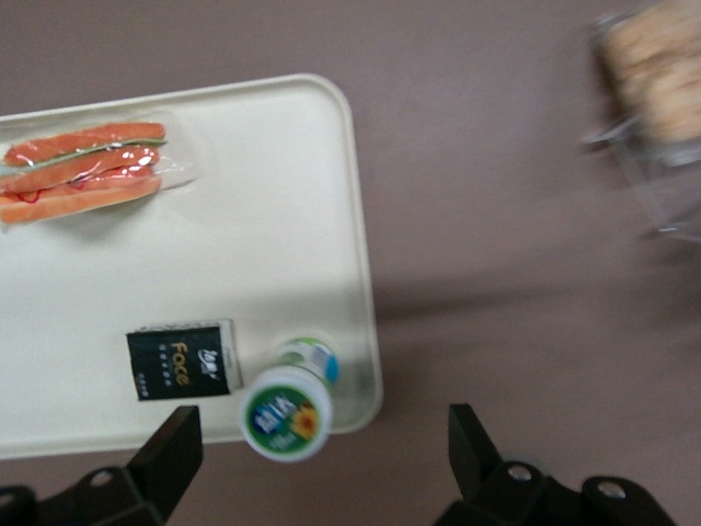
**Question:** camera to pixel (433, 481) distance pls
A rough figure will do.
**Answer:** ~13in

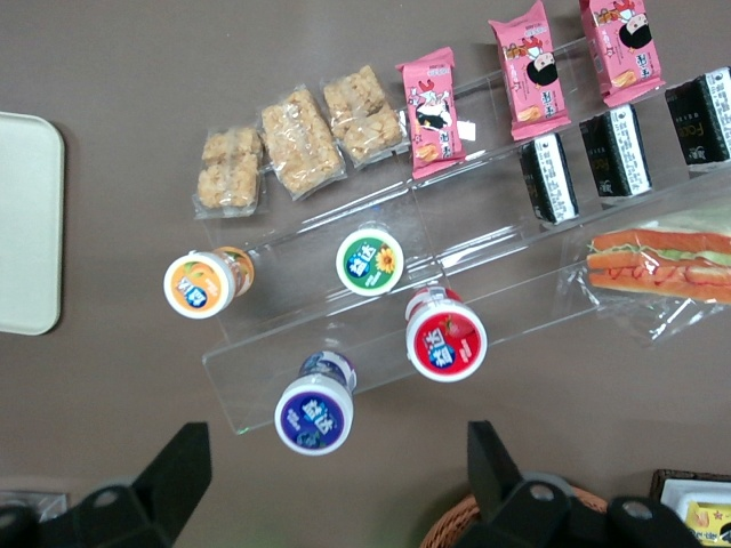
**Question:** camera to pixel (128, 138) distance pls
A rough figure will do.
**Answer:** ~20in

